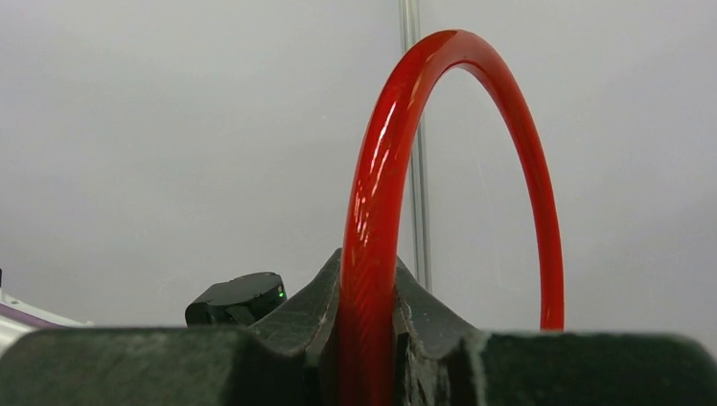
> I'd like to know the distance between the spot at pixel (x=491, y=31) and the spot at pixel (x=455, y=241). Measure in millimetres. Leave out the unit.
421
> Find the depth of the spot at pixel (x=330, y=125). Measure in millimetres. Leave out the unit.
857
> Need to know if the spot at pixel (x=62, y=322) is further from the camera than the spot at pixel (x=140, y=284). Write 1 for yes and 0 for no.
0
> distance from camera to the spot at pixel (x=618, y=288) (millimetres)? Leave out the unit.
588
